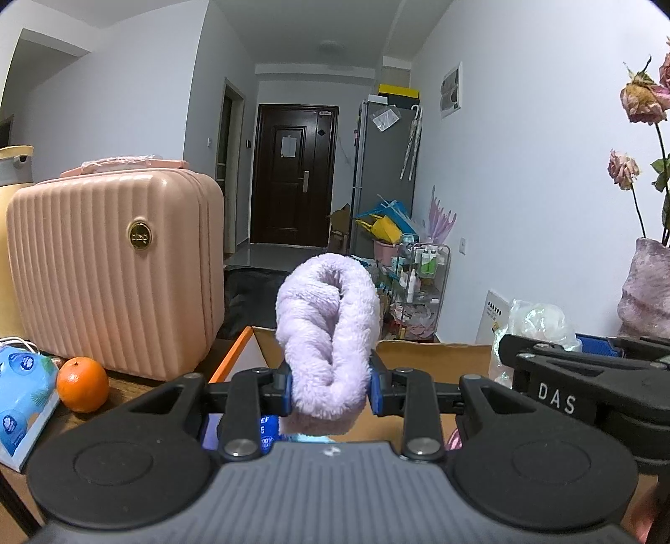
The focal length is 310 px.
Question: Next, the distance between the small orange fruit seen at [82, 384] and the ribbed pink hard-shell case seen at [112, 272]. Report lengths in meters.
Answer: Around 0.121 m.

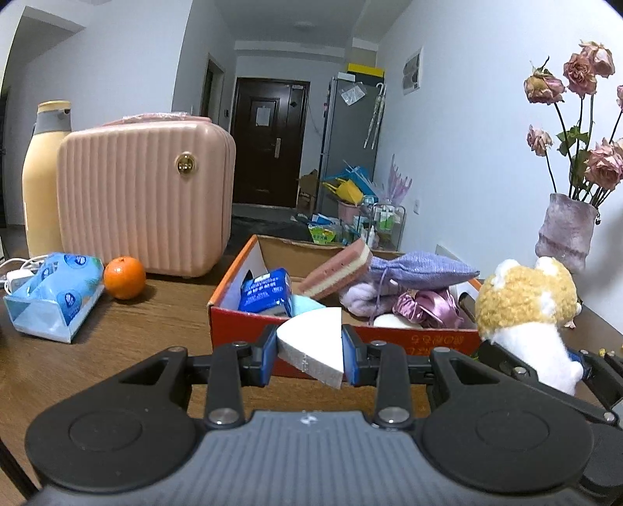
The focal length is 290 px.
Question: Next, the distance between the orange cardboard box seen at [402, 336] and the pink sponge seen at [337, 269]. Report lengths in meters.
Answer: Around 0.150 m.

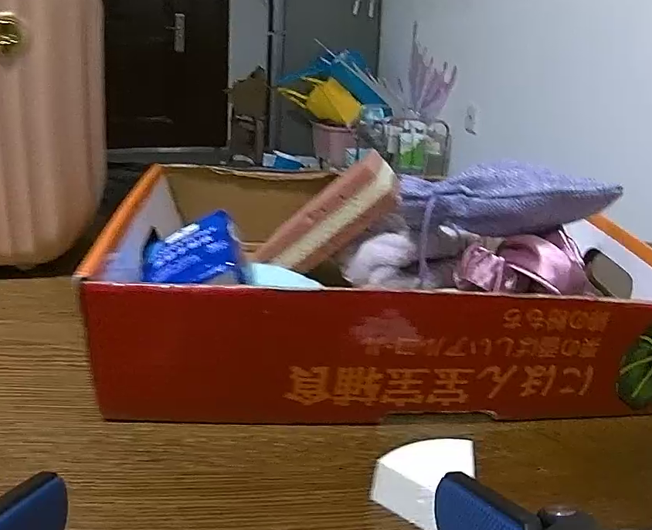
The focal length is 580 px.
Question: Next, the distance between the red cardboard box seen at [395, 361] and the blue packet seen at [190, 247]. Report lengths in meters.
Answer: Around 0.123 m.

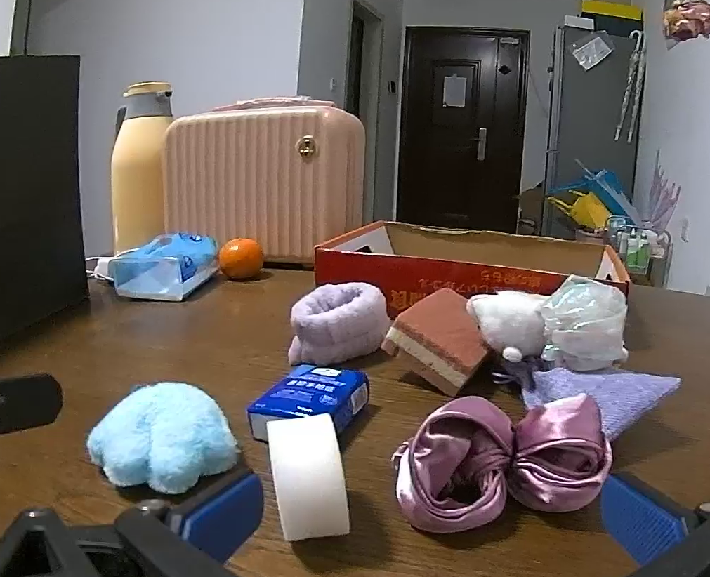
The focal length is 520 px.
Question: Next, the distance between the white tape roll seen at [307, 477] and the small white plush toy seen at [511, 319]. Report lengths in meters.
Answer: Around 0.204 m.

